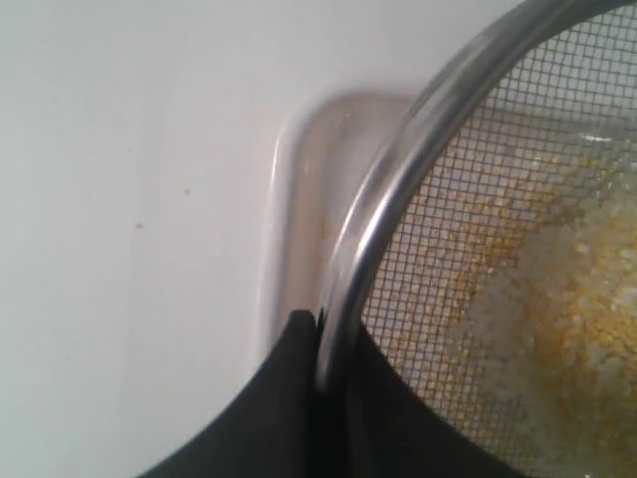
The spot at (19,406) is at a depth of sixteen centimetres.
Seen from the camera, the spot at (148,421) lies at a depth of seventeen centimetres.
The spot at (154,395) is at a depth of seventeen centimetres.
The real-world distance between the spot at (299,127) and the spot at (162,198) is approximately five centimetres.
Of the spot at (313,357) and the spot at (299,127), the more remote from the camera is the spot at (299,127).
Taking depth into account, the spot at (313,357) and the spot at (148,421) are ten centimetres apart.
